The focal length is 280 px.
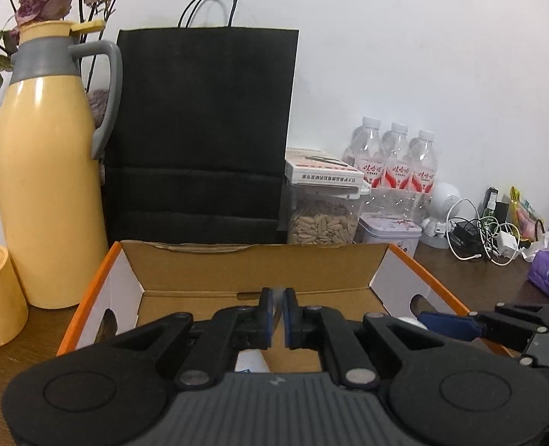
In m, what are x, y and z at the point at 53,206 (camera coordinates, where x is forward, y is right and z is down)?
(0.219, -0.220, -0.017)

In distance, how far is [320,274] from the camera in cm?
33.8

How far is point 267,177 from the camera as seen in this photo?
1.233ft

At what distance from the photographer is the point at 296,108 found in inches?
18.13

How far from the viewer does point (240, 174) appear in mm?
373

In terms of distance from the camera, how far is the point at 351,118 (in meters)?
0.478

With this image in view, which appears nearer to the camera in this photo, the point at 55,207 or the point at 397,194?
the point at 55,207

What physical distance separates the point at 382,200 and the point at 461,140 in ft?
0.896

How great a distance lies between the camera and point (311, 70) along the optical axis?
17.17 inches

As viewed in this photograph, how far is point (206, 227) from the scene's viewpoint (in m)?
0.394

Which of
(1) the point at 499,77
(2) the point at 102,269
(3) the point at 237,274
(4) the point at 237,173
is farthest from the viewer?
(1) the point at 499,77

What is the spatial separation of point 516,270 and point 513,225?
18.6 cm

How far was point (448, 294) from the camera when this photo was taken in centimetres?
23.9

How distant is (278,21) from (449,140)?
0.430 meters

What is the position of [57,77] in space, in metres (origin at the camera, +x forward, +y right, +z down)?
(0.192, -0.217, -0.146)

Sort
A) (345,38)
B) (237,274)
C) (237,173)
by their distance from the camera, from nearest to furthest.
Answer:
(237,274) → (237,173) → (345,38)

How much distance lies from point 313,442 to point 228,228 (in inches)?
14.45

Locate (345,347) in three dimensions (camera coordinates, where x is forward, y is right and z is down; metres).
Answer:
(0.073, 0.020, 0.035)

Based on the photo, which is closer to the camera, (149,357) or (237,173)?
(149,357)

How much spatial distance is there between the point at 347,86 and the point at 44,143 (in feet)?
1.526

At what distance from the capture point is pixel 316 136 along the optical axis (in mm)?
485

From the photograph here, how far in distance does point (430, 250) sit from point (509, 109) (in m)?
0.467

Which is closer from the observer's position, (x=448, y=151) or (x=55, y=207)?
(x=55, y=207)
